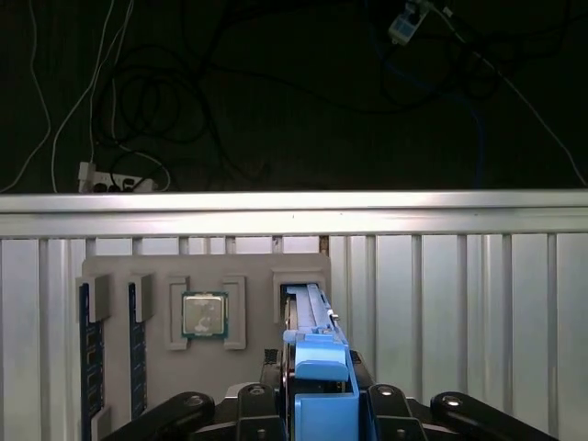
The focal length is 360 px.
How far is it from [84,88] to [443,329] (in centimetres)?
127.4

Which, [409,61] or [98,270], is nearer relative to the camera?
[98,270]

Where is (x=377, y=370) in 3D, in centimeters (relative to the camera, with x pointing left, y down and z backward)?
(-7.2, 12.6, -31.3)

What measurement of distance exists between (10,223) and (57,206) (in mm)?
43

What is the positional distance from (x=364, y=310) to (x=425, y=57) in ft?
3.61

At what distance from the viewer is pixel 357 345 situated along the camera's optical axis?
0.31 metres

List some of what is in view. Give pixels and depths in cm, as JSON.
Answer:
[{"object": "disk", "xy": [310, 308], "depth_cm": 20.2}, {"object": "grey tray", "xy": [249, 270], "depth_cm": 30.2}, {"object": "processor", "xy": [204, 315], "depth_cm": 29.0}]

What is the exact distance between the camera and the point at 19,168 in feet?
3.78

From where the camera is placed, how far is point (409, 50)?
3.780 feet

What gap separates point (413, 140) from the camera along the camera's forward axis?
1158 millimetres

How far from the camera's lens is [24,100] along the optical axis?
1153 millimetres

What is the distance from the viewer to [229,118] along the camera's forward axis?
3.767ft

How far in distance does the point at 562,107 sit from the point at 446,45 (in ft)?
1.41

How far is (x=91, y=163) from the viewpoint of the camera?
1135 mm

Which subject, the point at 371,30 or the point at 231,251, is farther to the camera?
the point at 371,30

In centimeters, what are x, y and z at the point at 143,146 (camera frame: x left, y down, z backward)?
(47.8, -25.1, -115.0)

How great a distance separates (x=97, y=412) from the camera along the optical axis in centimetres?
29.1
